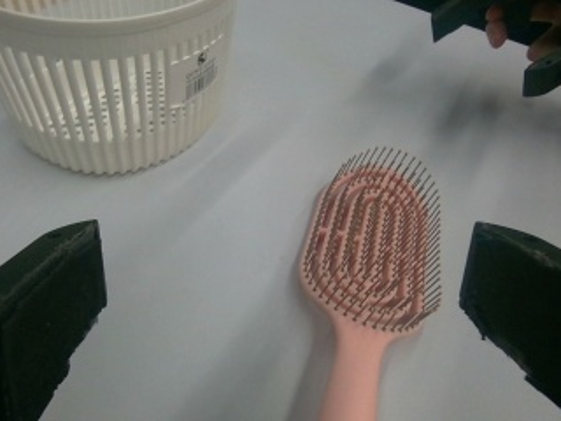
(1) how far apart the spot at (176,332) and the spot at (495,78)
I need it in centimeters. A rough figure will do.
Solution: Around 42 centimeters
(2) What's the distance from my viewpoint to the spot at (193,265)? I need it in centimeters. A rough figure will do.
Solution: Around 21 centimeters
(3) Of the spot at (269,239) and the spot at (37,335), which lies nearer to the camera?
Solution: The spot at (37,335)
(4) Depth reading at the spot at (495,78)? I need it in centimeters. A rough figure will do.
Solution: Around 42 centimeters
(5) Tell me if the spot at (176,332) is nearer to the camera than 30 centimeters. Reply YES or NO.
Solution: YES
